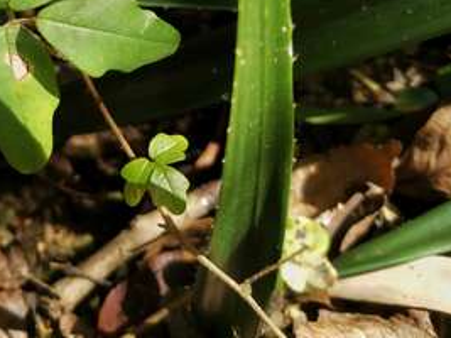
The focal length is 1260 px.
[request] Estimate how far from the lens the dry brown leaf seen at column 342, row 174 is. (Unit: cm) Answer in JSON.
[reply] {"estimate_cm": 40.3}
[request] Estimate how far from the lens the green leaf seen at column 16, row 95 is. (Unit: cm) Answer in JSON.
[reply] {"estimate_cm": 31.7}
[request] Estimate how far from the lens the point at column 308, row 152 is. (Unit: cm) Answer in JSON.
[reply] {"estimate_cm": 41.5}
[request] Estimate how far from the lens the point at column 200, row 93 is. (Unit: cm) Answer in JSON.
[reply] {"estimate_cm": 37.3}
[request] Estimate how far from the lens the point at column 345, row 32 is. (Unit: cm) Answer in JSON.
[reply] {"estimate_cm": 35.4}
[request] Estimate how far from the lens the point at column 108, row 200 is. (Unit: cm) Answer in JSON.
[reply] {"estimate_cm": 41.4}
